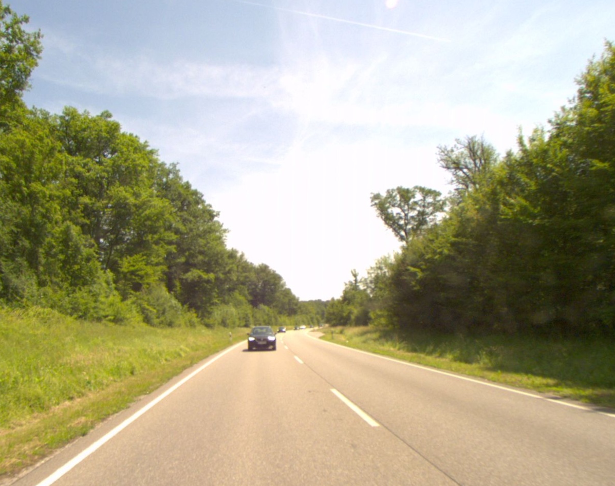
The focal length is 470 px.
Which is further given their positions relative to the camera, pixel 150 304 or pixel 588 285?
pixel 150 304

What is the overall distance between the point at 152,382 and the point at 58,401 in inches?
153

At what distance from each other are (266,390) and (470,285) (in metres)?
20.4

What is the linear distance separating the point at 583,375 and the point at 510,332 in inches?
489

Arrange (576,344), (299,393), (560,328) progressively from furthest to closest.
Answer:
1. (560,328)
2. (576,344)
3. (299,393)

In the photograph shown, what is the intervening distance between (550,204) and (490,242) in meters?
6.91

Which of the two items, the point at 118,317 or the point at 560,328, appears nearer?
the point at 560,328

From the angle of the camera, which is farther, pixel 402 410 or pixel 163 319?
pixel 163 319

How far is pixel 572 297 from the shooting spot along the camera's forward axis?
21.2 meters

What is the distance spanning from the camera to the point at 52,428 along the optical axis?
23.7 ft

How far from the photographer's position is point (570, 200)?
22778mm

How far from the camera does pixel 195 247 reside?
72.8 meters

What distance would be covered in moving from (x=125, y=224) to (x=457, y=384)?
49.5 metres

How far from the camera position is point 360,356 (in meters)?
22.8

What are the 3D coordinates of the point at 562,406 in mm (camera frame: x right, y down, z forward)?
(4870, 3191, 9292)

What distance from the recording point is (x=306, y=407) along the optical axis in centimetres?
892

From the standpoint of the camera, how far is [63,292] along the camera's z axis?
2477 centimetres

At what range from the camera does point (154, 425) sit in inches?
289

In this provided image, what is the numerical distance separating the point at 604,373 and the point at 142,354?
53.8ft

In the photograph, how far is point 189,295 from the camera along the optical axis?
7168cm

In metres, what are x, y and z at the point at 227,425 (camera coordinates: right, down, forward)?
(-1.37, 3.03, 7.37)

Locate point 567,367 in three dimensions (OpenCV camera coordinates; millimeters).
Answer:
(7539, 3723, 14381)

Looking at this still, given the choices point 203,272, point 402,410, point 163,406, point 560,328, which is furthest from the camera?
point 203,272
